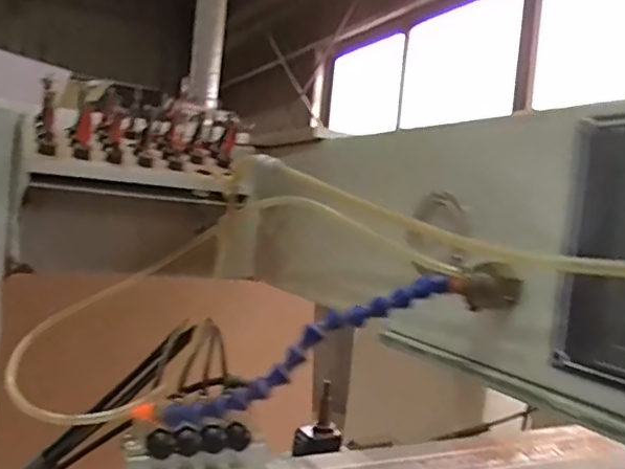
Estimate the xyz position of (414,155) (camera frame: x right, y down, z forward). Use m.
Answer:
(0.099, -0.078, 0.579)

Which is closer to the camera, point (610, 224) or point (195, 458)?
point (610, 224)

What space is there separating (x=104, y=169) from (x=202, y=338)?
211 millimetres

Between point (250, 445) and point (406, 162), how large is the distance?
12.54 inches

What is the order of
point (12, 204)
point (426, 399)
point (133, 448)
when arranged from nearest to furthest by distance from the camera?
point (133, 448) → point (12, 204) → point (426, 399)

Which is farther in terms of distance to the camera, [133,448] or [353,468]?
[353,468]

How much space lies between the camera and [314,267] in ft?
2.43

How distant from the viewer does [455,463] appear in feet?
2.11

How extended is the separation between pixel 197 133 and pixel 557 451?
0.59m

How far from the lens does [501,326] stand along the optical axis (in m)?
0.45

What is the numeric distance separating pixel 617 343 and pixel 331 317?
0.559 feet

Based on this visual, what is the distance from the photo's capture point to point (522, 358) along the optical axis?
1.411 ft

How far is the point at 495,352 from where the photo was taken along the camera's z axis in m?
0.45

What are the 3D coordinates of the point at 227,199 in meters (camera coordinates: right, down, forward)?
(-0.099, -0.041, 0.680)

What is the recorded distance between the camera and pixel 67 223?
2.304 feet

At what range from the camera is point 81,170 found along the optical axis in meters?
0.61

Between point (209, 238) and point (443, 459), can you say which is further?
point (209, 238)

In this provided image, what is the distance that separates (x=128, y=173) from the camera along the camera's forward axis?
0.64 m

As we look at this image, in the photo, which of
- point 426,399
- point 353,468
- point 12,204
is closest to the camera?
point 353,468

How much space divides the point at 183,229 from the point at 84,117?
18.0 centimetres

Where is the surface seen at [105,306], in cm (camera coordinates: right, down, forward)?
(-29.8, 10.3, 82.9)

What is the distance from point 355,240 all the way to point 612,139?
37.0 cm

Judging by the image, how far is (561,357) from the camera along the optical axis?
400 millimetres
